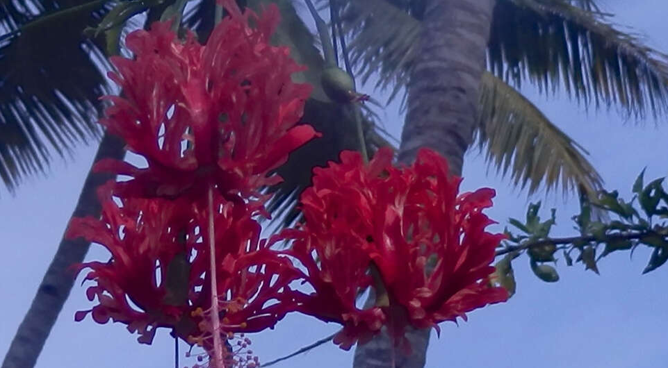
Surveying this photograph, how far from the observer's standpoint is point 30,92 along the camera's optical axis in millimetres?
8046

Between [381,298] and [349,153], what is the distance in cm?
22

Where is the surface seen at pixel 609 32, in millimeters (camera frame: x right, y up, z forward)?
(1636, 896, 8542)

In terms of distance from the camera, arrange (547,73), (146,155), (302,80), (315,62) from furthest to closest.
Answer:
(547,73), (315,62), (302,80), (146,155)

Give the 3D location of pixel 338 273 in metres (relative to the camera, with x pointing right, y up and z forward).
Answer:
(0.01, -0.11, 1.80)

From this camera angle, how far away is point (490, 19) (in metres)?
4.14

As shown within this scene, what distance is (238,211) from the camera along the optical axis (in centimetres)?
177

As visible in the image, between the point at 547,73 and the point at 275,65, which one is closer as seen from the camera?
the point at 275,65

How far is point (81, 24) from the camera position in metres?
7.07

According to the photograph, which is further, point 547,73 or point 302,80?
point 547,73

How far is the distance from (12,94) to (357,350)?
4.95 metres

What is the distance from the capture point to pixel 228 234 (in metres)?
1.76

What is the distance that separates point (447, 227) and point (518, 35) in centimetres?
668

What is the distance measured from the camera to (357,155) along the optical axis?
6.20 feet

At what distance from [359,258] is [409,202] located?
10 cm

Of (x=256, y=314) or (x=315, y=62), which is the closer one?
(x=256, y=314)

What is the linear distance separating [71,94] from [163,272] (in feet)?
21.4

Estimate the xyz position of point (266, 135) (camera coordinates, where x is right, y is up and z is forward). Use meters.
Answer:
(-0.08, 0.06, 1.74)

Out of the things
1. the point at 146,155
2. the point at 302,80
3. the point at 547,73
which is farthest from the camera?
the point at 547,73

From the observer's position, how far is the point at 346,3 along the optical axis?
3159 mm

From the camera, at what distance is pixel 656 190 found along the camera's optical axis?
135 inches

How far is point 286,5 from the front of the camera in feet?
10.6

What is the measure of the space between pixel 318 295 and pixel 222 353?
0.57 feet
